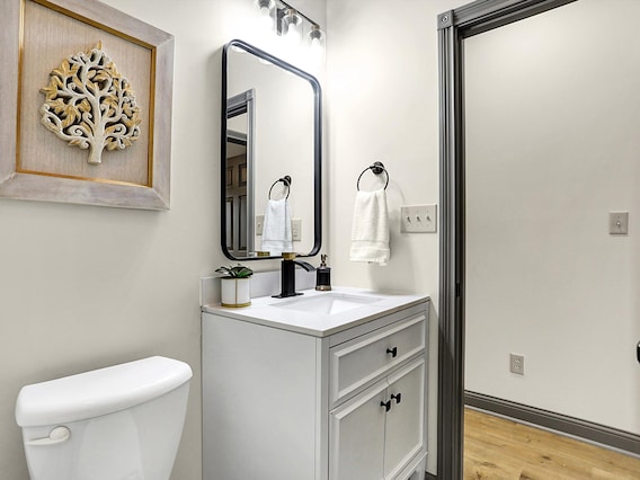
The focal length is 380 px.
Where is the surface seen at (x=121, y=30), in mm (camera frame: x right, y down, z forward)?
(-627, -658, 1184)

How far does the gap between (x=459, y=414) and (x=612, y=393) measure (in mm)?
989

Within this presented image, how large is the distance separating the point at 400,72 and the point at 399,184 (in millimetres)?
516

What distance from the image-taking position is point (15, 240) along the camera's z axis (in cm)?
99

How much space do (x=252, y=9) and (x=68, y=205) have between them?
114 centimetres

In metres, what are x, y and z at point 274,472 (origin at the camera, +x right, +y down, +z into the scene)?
(-0.14, 0.72, 1.18)

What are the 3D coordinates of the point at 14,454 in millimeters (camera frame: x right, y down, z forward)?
(-812, 569, 988)

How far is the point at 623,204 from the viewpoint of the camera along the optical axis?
199 cm

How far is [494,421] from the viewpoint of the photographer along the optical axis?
2336 mm

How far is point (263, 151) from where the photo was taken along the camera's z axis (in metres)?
1.69

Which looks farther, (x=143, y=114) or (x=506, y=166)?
(x=506, y=166)

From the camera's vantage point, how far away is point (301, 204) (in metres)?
1.88

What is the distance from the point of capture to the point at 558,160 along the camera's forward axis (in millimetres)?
2195

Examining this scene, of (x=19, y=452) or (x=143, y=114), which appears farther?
(x=143, y=114)

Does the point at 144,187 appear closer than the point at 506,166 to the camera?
Yes

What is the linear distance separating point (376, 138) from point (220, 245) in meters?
0.91

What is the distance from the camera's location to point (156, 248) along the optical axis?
129 cm

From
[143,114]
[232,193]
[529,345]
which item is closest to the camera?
[143,114]

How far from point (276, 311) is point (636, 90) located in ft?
6.81

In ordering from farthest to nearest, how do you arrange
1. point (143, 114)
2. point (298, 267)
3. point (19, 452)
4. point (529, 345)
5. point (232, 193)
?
point (529, 345)
point (298, 267)
point (232, 193)
point (143, 114)
point (19, 452)

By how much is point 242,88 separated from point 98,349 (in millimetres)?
1117

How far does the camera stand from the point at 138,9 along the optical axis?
1248 millimetres

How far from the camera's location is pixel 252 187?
5.34 ft
